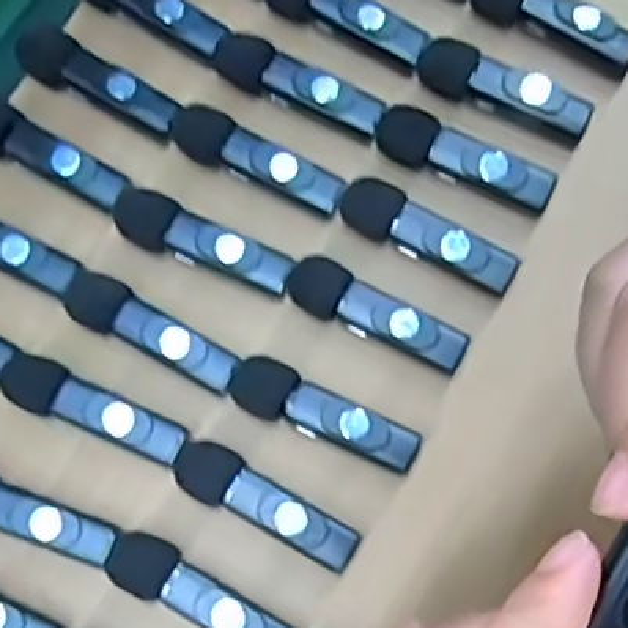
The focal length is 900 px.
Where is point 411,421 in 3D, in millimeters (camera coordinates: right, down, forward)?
(34, 37, 307)

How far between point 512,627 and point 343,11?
25.4cm

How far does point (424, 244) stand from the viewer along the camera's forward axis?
1.038 feet

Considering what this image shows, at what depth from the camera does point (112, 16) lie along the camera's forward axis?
0.36 m

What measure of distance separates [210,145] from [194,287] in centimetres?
5.1

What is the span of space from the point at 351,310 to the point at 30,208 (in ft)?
0.42

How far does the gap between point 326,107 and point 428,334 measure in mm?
92

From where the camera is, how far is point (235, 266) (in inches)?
12.30

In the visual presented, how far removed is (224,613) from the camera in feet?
0.89

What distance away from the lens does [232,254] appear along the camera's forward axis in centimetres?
31.3

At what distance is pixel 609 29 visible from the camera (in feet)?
1.09

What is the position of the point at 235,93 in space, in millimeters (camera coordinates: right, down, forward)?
(-29, -80, 347)

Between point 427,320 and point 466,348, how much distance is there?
1.7 centimetres

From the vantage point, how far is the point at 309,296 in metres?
0.31

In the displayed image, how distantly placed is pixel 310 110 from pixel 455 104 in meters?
0.05

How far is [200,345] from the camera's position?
0.30m

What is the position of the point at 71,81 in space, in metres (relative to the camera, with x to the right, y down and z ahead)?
(-0.087, -0.083, 0.338)

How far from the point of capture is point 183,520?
296 mm
